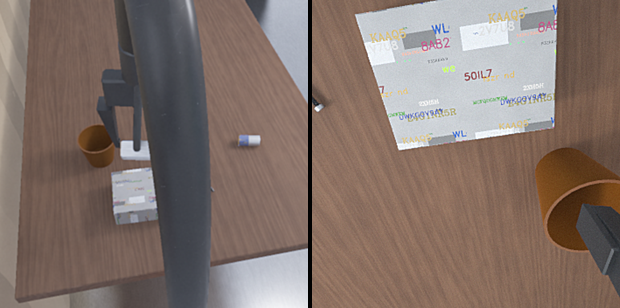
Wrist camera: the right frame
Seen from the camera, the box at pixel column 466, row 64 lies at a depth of 6.6 inches.
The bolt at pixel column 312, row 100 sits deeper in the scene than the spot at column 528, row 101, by 1.5 inches.
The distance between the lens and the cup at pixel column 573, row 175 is 8.4 inches.
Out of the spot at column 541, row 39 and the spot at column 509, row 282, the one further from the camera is the spot at column 509, row 282.
